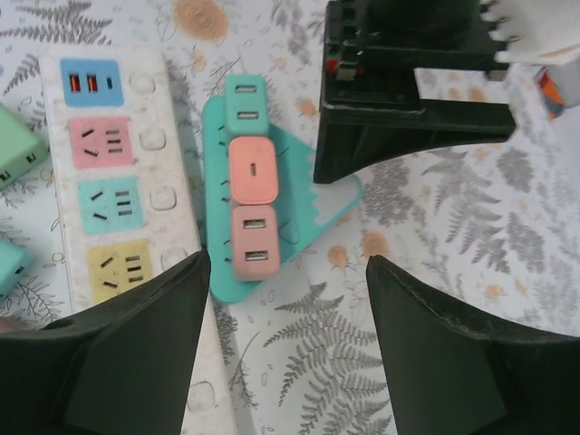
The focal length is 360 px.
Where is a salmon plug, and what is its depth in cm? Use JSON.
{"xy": [252, 171], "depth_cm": 21.1}
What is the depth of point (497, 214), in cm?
39.5
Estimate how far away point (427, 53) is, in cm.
17.6
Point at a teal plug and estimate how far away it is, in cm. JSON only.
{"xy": [246, 95], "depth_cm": 22.1}
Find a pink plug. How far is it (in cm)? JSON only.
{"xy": [252, 239], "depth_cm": 20.4}
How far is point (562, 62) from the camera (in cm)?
18.3
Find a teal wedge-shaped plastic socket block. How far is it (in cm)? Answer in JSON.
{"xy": [331, 194], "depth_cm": 26.3}
